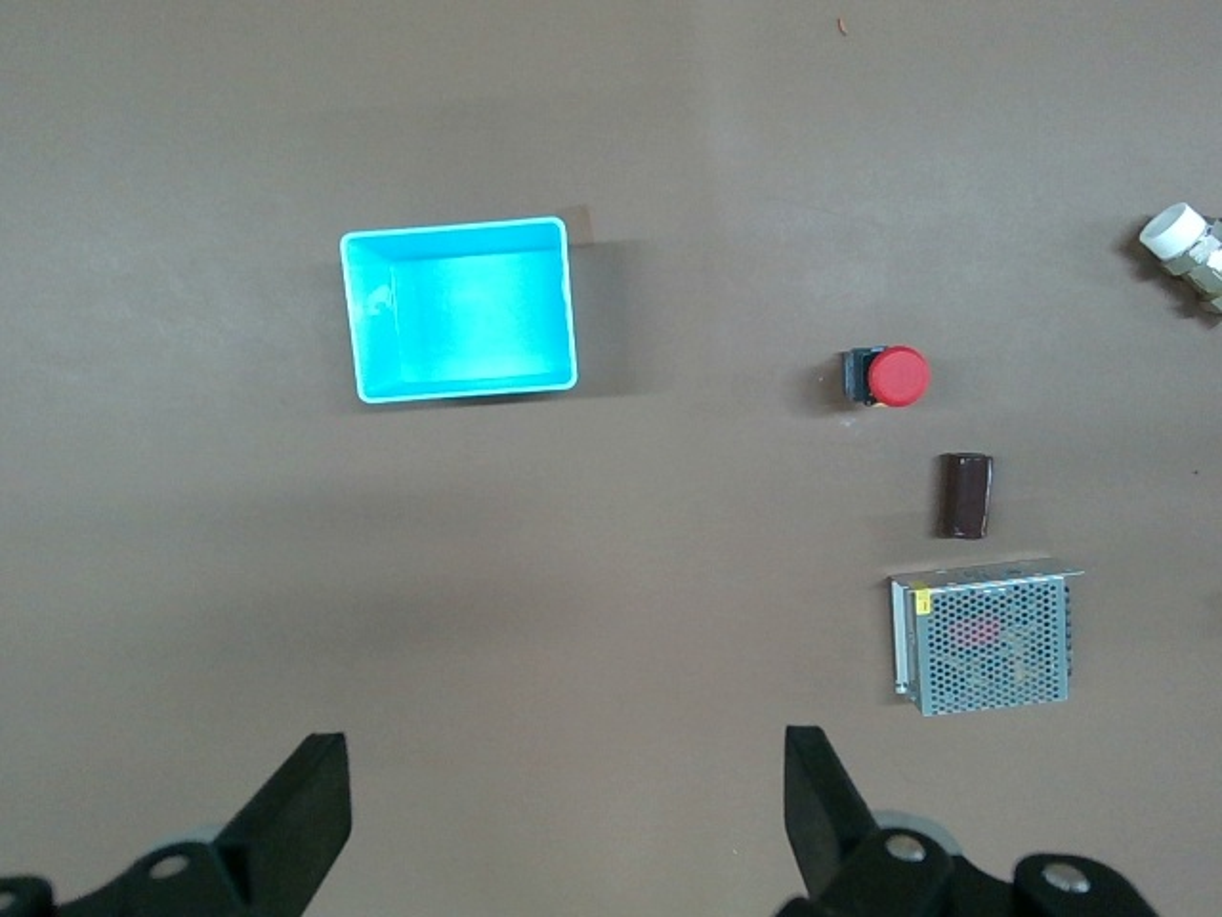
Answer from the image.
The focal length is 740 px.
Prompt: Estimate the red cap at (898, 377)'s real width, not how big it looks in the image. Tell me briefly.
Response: Around 4.0 cm, I'd say.

